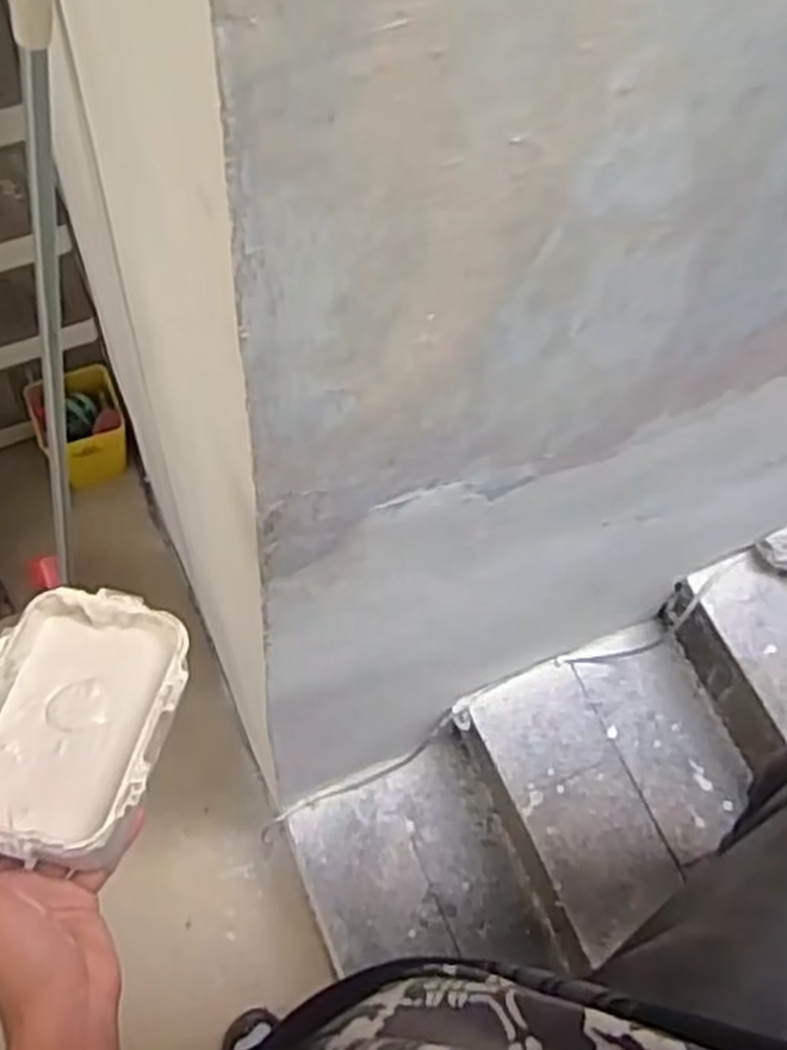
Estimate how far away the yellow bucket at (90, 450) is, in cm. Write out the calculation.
Edge pixels: (67, 372), (102, 484)
Actual span: about 20.5 cm
Apparent span = sqrt((102 - 67)^2 + (484 - 372)^2) = 117 px
Focal length: about 950 px
Distance = focal length * actual span / apparent span = 950 * 20.5 / 117 = 166.5 cm
